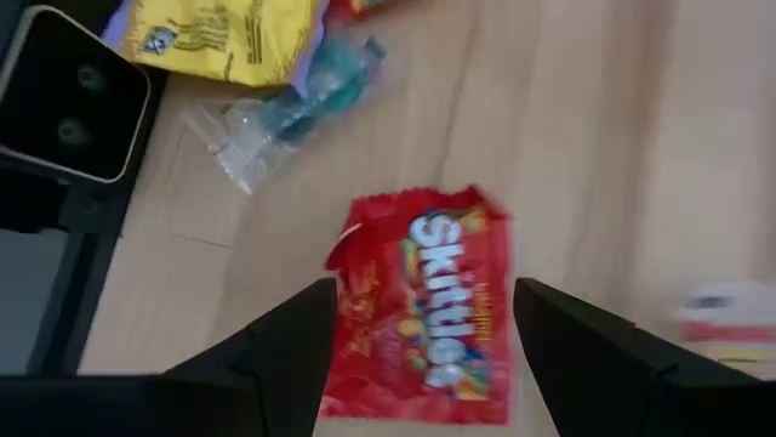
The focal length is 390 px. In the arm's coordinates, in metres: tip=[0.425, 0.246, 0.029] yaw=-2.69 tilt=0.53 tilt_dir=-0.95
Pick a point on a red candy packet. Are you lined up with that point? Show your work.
Red candy packet: pixel (422, 322)
Where the gripper would land: (426, 287)
Offset right in the picture ~ -0.002 m
Offset up in the picture ~ -0.010 m
Picture right, in the arm's axes = (cos(yaw), sin(yaw)) = (cos(-2.69), sin(-2.69)) = (-0.900, -0.436)
Picture up, in the arm's axes = (-sin(yaw), cos(yaw)) = (0.436, -0.900)
Move = offset right * picture right + offset up * picture up = -0.002 * (-0.900, -0.436) + (-0.010) * (0.436, -0.900) = (-0.003, 0.010) m
Target = tip + move = (0.425, 0.246) + (-0.003, 0.010) = (0.422, 0.256) m
Distance to move = sqrt((-0.003)**2 + 0.010**2) = 0.010 m
Lined up (within 0.02 m)? 0.010 < 0.02, so yes
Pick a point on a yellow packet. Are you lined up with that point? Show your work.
Yellow packet: pixel (226, 37)
Where the gripper would land: (426, 287)
Offset right in the picture ~ -0.064 m
Offset up in the picture ~ 0.081 m
Picture right, in the arm's axes = (cos(yaw), sin(yaw)) = (cos(-2.69), sin(-2.69)) = (-0.900, -0.436)
Picture up, in the arm's axes = (-sin(yaw), cos(yaw)) = (0.436, -0.900)
Move = offset right * picture right + offset up * picture up = -0.064 * (-0.900, -0.436) + 0.081 * (0.436, -0.900) = (0.093, -0.045) m
Target = tip + move = (0.425, 0.246) + (0.093, -0.045) = (0.518, 0.201) m
Distance to move = sqrt(0.093**2 + (-0.045)**2) = 0.103 m
Lined up (within 0.02 m)? 0.103 >= 0.02, so no
